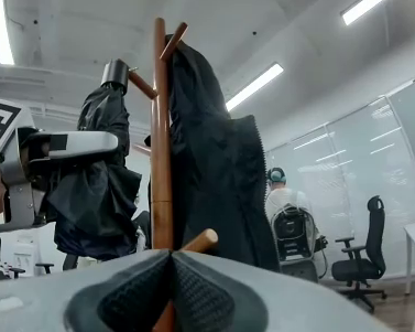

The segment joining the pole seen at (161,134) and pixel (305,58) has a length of 12.3 feet.
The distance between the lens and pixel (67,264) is 4.6 feet.
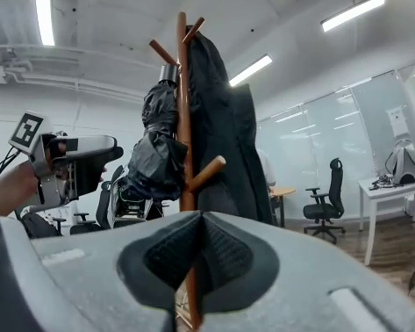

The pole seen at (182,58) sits 0.9 feet from the camera.
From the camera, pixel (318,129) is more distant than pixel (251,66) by 1.1 feet.
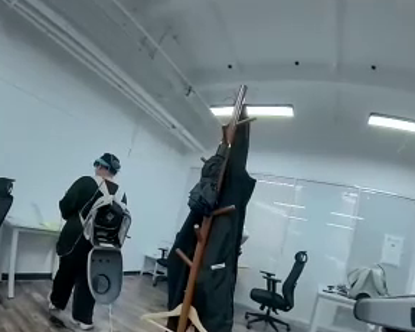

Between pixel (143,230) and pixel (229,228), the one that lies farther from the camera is pixel (143,230).
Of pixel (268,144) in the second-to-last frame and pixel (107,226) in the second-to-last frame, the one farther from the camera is pixel (268,144) in the second-to-last frame.
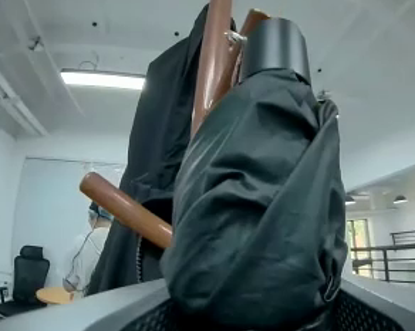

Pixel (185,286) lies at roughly 0.3 feet from the camera.
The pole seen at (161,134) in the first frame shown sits 0.9 feet from the camera.
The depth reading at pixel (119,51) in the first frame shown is 7.3 feet.
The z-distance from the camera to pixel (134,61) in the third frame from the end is 5.6 feet.
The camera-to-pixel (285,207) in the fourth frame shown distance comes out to 0.3 feet.
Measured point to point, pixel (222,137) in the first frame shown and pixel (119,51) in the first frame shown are 10.2 feet apart.
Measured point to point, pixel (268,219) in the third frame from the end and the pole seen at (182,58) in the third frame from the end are 1.4 feet apart.
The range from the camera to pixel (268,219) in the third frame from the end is 0.8 feet.
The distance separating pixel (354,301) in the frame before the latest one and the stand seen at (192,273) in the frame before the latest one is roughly 6.3 feet.
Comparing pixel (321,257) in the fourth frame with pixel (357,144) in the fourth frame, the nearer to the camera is pixel (321,257) in the fourth frame.
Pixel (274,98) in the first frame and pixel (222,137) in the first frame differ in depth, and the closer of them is pixel (222,137) in the first frame.
